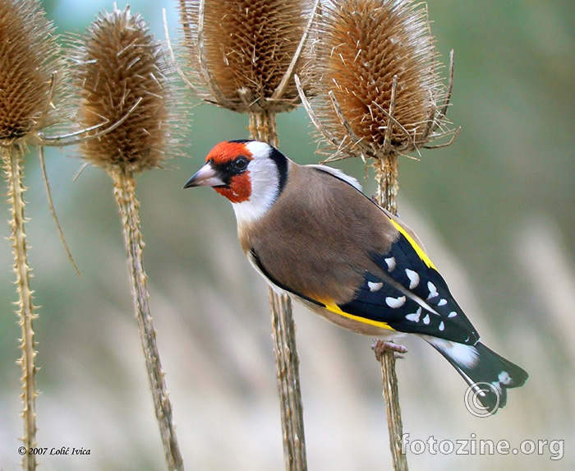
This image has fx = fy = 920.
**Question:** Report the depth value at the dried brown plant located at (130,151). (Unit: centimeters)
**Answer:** It's roughly 31.2 cm from the lens.

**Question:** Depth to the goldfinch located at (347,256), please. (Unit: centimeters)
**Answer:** It's roughly 27.7 cm from the lens.

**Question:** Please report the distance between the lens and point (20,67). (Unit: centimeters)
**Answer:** The camera is 29.9 cm from point (20,67).

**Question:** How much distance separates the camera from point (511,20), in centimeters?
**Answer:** Depth: 40.2 cm.

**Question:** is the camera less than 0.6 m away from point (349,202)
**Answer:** yes

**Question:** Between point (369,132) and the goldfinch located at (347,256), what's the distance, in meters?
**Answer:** ~0.045 m

